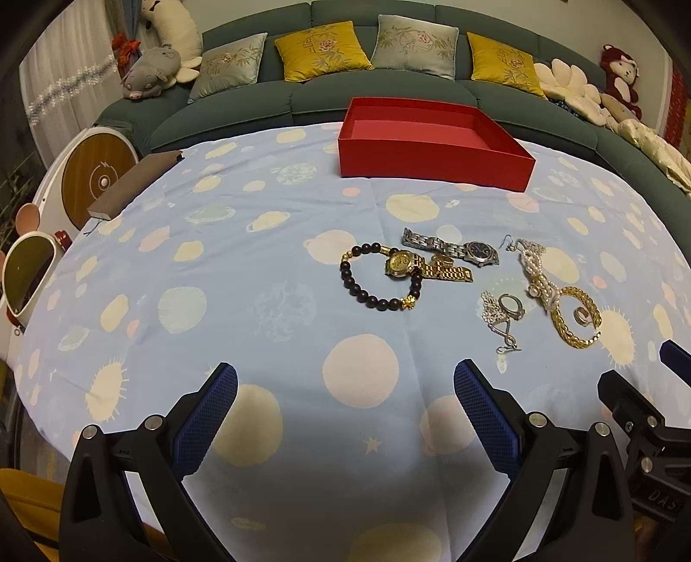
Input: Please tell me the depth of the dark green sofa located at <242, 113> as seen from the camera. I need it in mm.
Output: 804
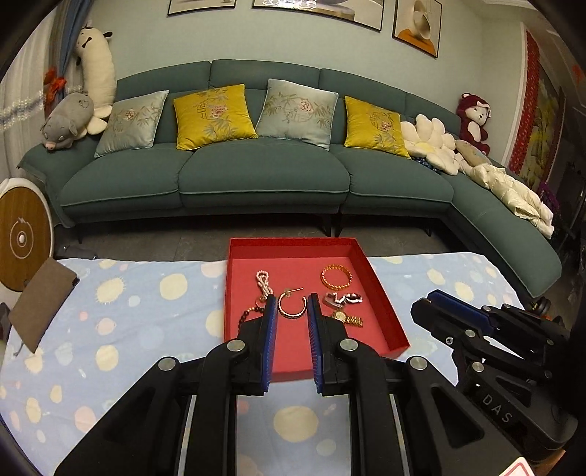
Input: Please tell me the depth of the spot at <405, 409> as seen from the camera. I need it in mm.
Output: 55
